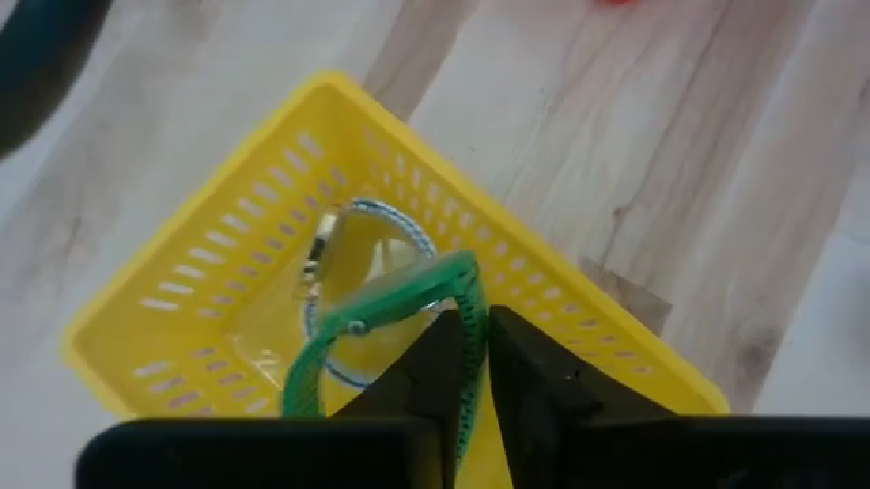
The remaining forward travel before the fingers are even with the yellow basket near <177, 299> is 1.3 in.
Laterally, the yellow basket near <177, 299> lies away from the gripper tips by 3.8 in to the left.
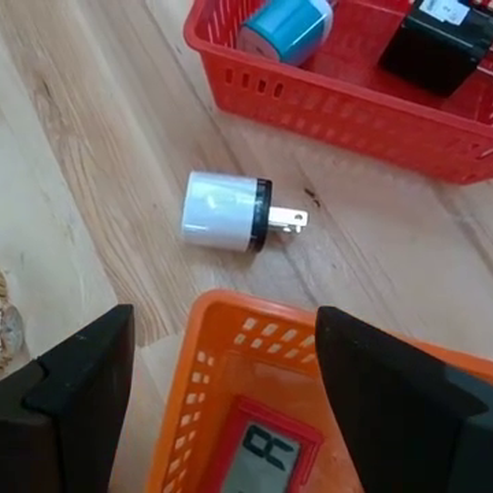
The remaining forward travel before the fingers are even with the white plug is 2.9 in.
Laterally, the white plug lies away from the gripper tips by 0.3 in to the right.
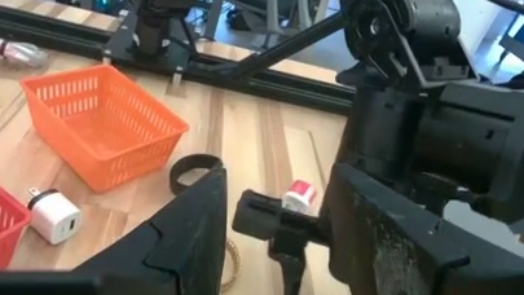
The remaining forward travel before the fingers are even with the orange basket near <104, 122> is 14.7 in.
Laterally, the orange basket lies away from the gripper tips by 7.1 in to the left.
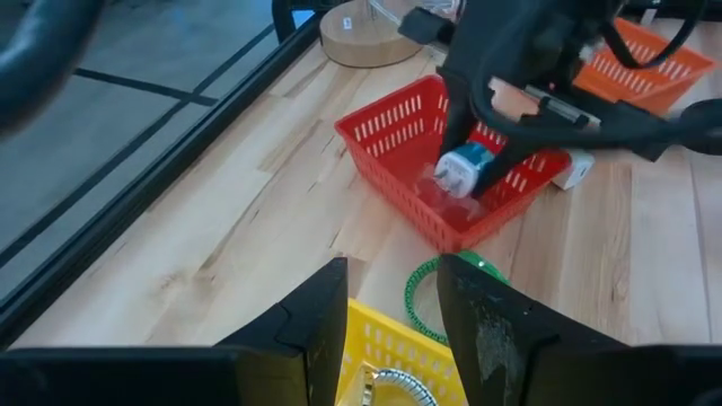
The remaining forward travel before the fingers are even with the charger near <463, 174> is 5.9 in.
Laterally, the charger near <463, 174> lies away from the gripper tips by 2.3 in to the right.
